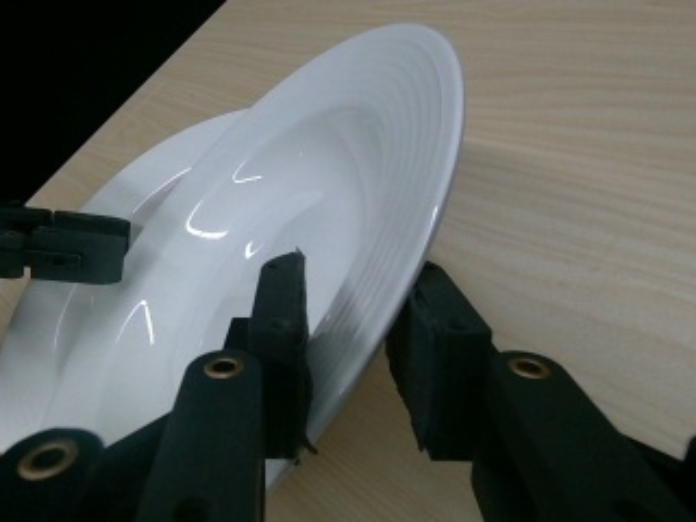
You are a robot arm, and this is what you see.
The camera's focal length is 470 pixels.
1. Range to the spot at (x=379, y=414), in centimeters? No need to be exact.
19 cm
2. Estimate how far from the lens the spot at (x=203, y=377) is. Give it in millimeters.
67 mm
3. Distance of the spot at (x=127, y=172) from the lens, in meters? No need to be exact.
0.28 m
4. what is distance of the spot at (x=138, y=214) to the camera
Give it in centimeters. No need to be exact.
26 cm
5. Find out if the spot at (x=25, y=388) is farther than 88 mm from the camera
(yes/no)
yes
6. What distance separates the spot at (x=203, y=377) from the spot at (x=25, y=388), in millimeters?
188 mm
